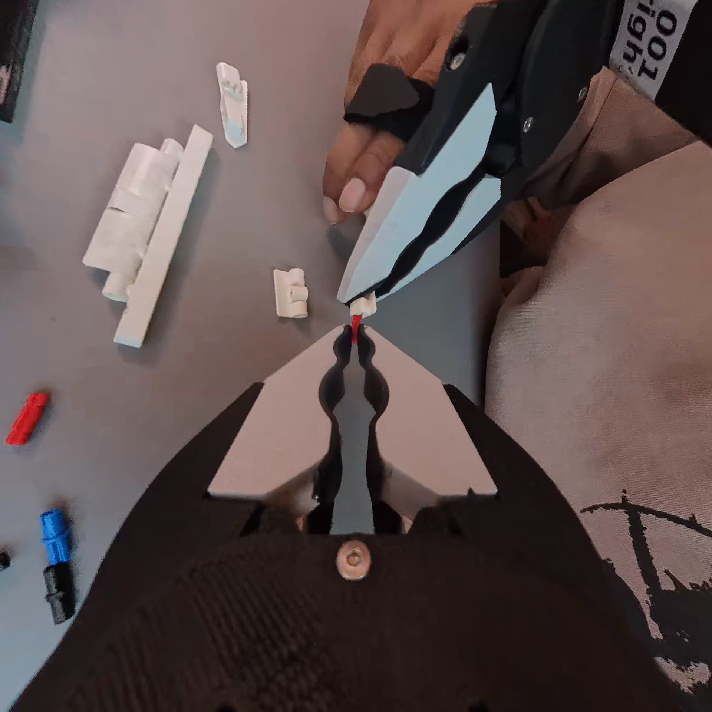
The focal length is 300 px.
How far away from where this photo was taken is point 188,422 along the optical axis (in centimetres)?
11.9

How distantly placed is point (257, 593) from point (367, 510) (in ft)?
0.41

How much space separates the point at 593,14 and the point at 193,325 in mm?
197

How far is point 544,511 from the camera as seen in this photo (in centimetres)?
6.1

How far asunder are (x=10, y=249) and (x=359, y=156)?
0.439 feet

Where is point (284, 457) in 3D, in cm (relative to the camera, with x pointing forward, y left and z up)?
(7.2, 1.7, -2.4)

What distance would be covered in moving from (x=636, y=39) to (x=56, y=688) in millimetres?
240

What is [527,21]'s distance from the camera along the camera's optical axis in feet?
0.34

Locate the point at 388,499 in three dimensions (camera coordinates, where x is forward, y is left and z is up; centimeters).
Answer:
(7.4, -0.8, -3.5)

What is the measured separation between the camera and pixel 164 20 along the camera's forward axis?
0.453 ft

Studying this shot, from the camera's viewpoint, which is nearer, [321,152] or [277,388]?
[277,388]

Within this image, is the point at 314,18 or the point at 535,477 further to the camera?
the point at 314,18

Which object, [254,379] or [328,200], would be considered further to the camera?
[328,200]

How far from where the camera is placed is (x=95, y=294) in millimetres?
108

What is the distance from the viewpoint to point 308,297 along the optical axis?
161 millimetres

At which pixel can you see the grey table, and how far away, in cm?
(96, 58), 11.9 cm

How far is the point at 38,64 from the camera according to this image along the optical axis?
108 mm

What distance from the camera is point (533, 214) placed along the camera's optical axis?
0.34 m
